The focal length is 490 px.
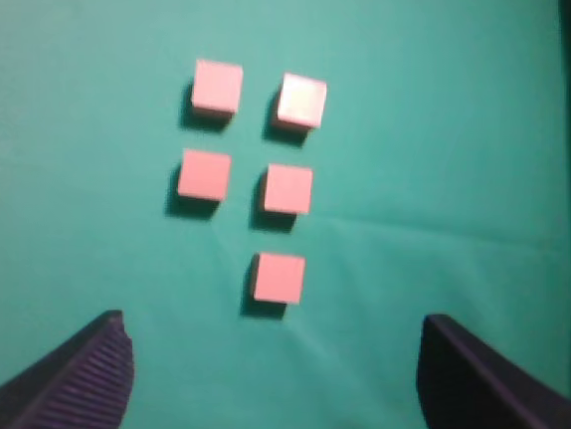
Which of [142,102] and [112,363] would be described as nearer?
[112,363]

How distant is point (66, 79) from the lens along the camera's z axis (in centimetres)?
30.8

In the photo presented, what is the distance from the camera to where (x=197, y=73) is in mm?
296

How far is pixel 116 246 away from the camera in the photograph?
310 millimetres

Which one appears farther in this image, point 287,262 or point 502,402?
point 287,262

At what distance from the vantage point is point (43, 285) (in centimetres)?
30.0

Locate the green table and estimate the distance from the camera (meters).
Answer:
(455,129), 0.355 meters

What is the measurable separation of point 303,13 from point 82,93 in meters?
0.159

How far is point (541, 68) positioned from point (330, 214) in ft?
0.653

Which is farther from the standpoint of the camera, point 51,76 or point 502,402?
point 51,76

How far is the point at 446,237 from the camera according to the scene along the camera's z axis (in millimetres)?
352

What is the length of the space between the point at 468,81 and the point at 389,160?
85 millimetres

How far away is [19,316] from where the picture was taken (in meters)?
0.297

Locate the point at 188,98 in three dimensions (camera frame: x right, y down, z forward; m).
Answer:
(-0.064, -0.077, 0.322)

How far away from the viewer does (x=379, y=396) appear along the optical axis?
0.339 metres

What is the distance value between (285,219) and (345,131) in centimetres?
7.5

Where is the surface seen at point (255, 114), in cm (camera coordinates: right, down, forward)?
(-2.1, -6.8, 33.0)

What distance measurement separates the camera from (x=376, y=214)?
34.3cm
